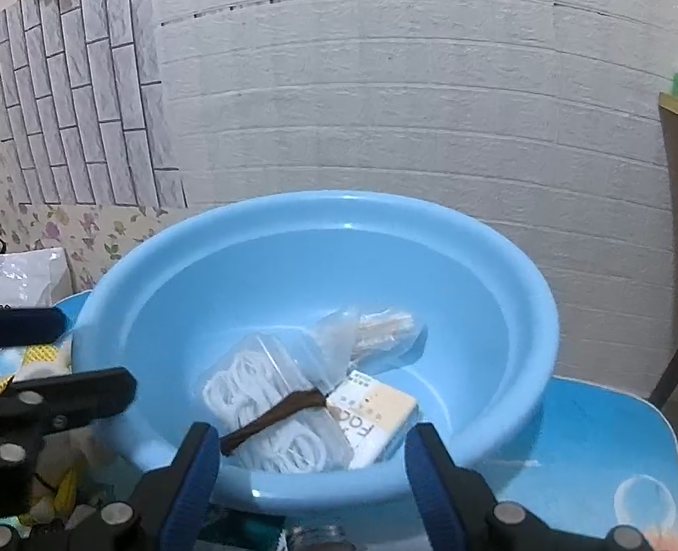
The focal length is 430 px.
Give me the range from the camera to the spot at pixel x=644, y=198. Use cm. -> 59.4
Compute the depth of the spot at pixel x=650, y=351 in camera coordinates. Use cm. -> 72.9
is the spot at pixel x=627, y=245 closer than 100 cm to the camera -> Yes
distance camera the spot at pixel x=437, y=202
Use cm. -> 72.3
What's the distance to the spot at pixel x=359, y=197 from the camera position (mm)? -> 321
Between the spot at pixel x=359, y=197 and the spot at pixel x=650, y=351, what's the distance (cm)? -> 80.6
